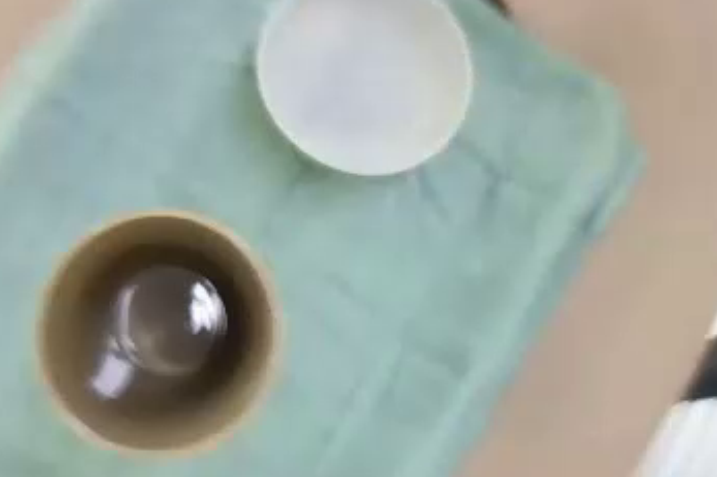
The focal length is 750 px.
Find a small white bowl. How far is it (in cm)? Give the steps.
Pixel: (364, 60)
Edges: (257, 72), (472, 72)
Apparent size = 472 - 257 = 215 px
Real size ~ 11.6 cm
Distance = focal length * real size / apparent size = 750 * 11.6 / 215 = 40.5 cm
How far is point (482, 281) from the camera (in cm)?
43.5
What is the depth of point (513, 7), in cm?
44.4
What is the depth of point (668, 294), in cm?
47.2
